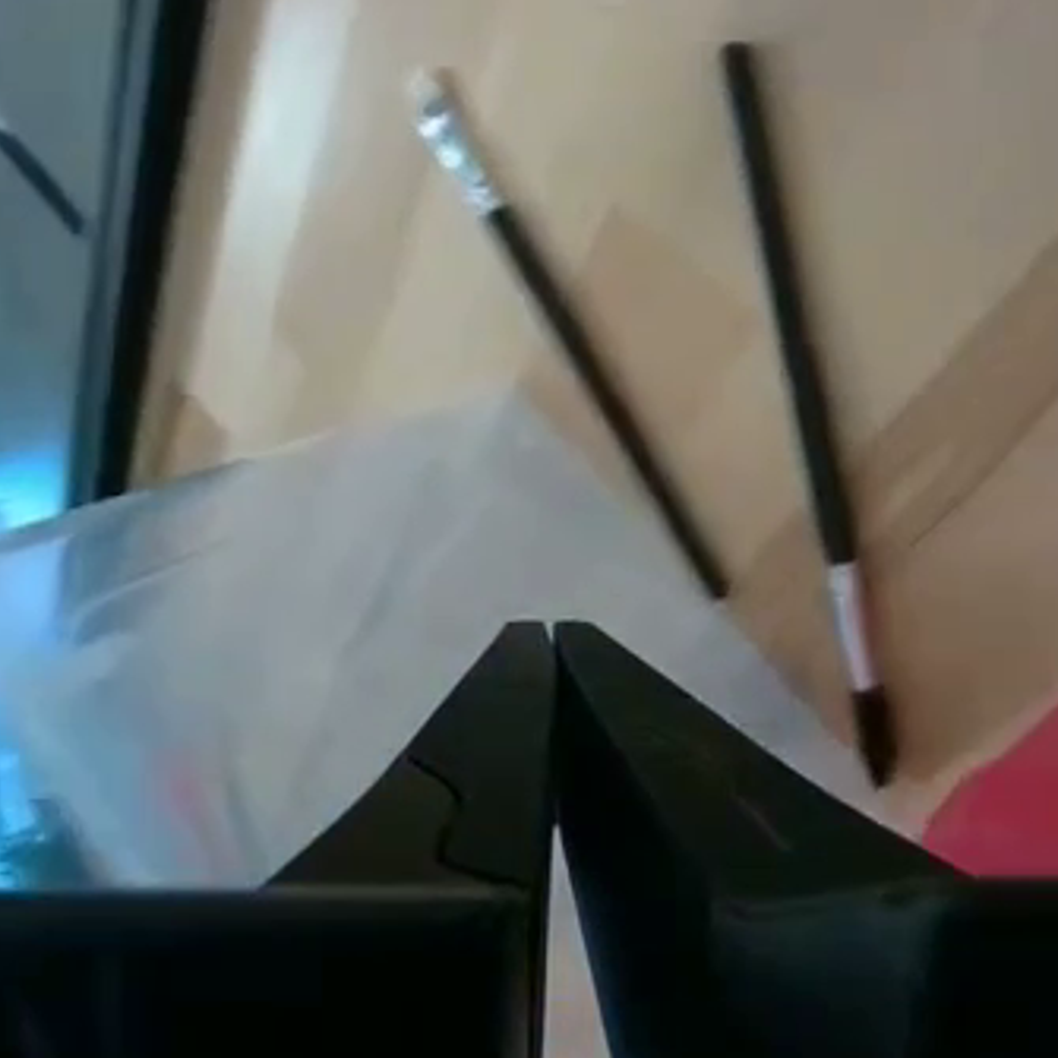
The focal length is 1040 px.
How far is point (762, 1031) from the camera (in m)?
0.054
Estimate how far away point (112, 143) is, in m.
0.323
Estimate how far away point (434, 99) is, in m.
0.246
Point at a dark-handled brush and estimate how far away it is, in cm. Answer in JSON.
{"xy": [743, 86], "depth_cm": 19.3}
